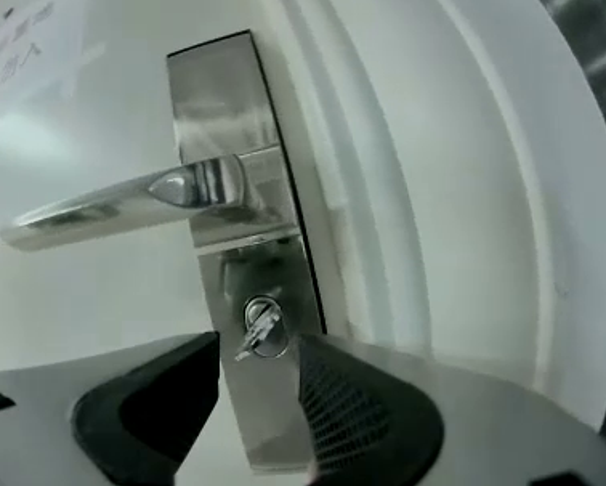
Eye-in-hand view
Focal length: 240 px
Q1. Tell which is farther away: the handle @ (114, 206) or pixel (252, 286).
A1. pixel (252, 286)

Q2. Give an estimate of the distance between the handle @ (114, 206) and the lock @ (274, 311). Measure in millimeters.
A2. 101

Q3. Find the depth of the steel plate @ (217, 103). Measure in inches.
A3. 5.3

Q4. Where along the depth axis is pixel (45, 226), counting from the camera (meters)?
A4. 0.071

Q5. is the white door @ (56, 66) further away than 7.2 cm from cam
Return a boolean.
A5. true

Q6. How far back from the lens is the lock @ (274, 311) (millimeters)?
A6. 139

